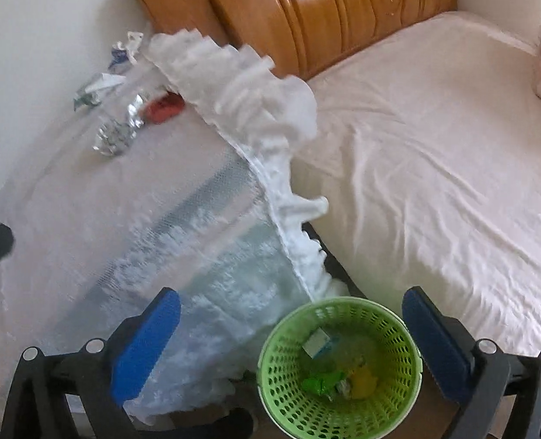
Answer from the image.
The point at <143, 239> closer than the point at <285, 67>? Yes
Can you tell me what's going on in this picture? A gripper's two blue-grey fingers reach toward a round green basket with a few small items in it, beside a surface draped in patterned cloth with some crumpled wrappers on top and a large pale cover to the right.
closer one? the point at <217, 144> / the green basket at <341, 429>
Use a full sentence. Of the green basket at <341, 429> and the point at <217, 144>, the one nearer the lens is the point at <217, 144>.
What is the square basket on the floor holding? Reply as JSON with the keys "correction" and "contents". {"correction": "The basket is round, not square.", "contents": "a few small items, including a green one, a yellow one and a pale one"}
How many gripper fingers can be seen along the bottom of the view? Two fingers.
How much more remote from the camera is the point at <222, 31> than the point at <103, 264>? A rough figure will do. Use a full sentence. Taking the point at <103, 264> as the reference, the point at <222, 31> is farther away by 31 cm.
